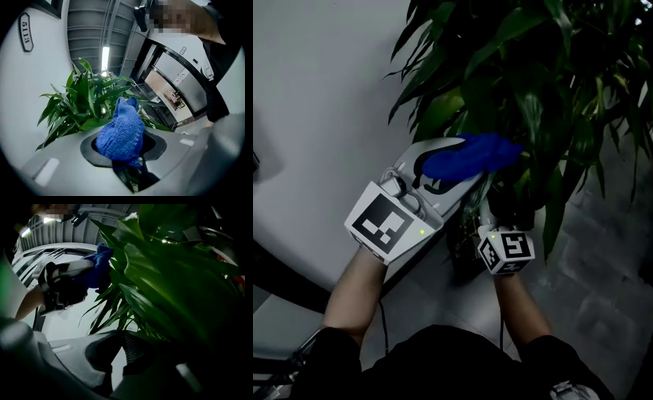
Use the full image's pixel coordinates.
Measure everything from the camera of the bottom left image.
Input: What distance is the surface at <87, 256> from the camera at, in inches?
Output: 4.5in
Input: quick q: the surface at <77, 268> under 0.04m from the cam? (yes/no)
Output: no
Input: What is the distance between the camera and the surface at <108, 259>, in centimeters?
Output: 11.5cm
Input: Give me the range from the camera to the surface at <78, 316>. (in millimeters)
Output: 379mm
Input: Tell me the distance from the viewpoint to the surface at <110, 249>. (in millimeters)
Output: 110mm
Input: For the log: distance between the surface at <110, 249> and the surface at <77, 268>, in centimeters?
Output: 8.8cm
